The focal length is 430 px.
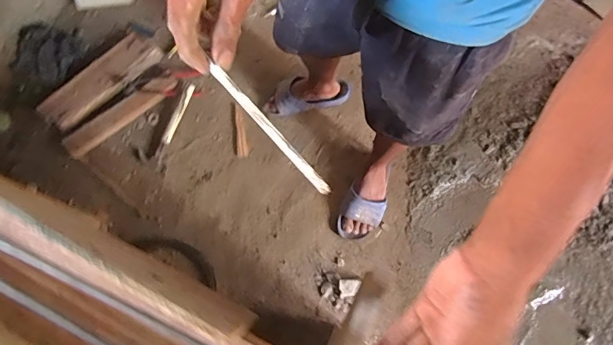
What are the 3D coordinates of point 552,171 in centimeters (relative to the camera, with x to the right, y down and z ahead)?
(17.7, -0.1, 31.1)

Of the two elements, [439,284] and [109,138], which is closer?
[439,284]

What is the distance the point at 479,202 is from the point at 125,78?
3.794ft

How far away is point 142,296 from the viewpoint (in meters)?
0.295

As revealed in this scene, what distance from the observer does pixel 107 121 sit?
135.0 centimetres

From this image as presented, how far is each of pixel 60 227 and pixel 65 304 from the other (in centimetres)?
106.7

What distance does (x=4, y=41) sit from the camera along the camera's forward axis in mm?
1435

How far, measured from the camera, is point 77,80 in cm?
137.4

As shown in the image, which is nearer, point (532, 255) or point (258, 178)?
point (532, 255)

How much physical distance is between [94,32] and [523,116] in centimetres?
140.5

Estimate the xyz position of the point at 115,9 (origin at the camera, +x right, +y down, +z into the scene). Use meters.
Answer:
(-0.658, -0.562, 1.486)

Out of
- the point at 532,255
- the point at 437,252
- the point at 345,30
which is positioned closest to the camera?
the point at 532,255

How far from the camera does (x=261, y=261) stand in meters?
1.234

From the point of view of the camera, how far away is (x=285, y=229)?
4.131 ft

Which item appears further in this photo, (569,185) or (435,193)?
(435,193)

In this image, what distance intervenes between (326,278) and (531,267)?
95.1 cm

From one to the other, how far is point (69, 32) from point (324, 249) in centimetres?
112.6

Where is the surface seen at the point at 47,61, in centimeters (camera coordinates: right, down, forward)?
(-84.5, -36.3, 140.7)

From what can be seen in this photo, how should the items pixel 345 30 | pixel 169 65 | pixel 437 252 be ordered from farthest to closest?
1. pixel 169 65
2. pixel 437 252
3. pixel 345 30

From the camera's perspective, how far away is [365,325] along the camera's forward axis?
385 millimetres

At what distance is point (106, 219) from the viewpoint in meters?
1.293

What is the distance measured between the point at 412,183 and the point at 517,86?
17.84 inches

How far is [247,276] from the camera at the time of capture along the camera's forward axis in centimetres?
122.0
